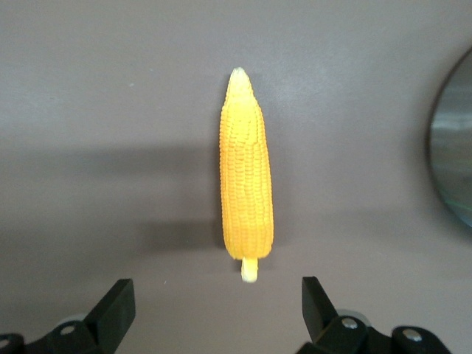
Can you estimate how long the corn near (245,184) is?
Approximately 21.0 centimeters.
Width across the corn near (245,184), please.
Approximately 4.7 centimeters.
